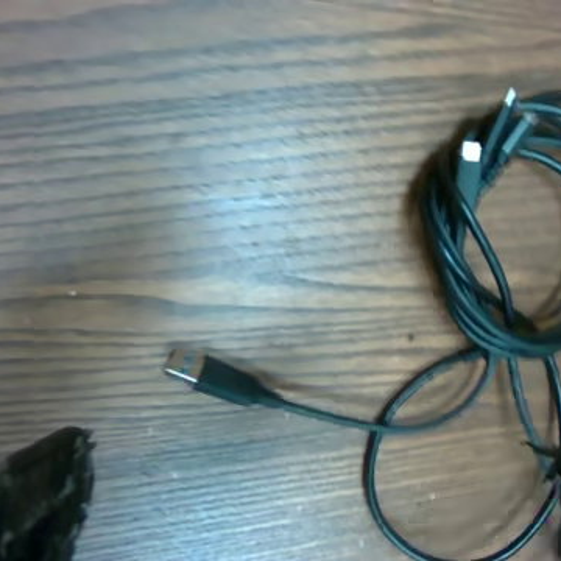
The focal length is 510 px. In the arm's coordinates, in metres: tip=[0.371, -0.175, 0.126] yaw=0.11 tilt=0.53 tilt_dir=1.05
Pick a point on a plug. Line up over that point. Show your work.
Plug: at (197, 371)
Going straight down, the gripper lands at: (232, 348)
Error right in the image ≈ -0.015 m
Error up in the image ≈ -0.009 m
Image right, in the arm's axes = (cos(yaw), sin(yaw)) = (cos(0.11), sin(0.11)) = (0.994, 0.110)
Image up, in the arm's axes = (-sin(yaw), cos(yaw)) = (-0.110, 0.994)
Move = error right * image right + error up * image up = -0.015 * (0.994, 0.110) + (-0.009) * (-0.110, 0.994) = (-0.014, -0.011) m
Goal = tip + move = (0.371, -0.175) + (-0.014, -0.011) = (0.357, -0.186) m
Distance to move = sqrt((-0.014)^2 + (-0.011)^2) = 0.018 m
Already lined up (within 0.02 m)? 0.018 < 0.02, so yes
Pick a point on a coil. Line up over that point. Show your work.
Coil: at (544, 218)
Going straight down, the gripper lands at: (232, 348)
Error right in the image ≈ 0.164 m
Error up in the image ≈ 0.063 m
Image right, in the arm's axes = (cos(yaw), sin(yaw)) = (cos(0.11), sin(0.11)) = (0.994, 0.110)
Image up, in the arm's axes = (-sin(yaw), cos(yaw)) = (-0.110, 0.994)
Move = error right * image right + error up * image up = 0.164 * (0.994, 0.110) + 0.063 * (-0.110, 0.994) = (0.156, 0.081) m
Goal = tip + move = (0.371, -0.175) + (0.156, 0.081) = (0.527, -0.094) m
Distance to move = sqrt(0.156^2 + 0.081^2) = 0.176 m
Already lined up (within 0.02 m)? 0.176 >= 0.02, so no
